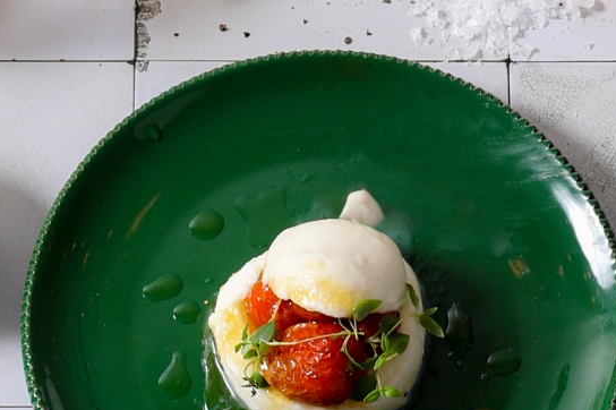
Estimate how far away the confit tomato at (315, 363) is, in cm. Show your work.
Edges: (270, 346), (356, 386)
Physical span ≈ 3.3 cm
Span in pixels = √((356 - 270)² + (386 - 346)²) = 95 px
Focal length ≈ 2380 px
Distance = focal length · physical span / span in pixels = 2380 · 3.3 / 95 = 82.7 cm
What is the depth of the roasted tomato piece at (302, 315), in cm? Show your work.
Edges: (277, 331), (335, 318)
Physical span ≈ 2.1 cm
Span in pixels = √((335 - 277)² + (331 - 318)²) = 59 px
Distance = focal length · physical span / span in pixels = 2380 · 2.1 / 59 = 84.7 cm
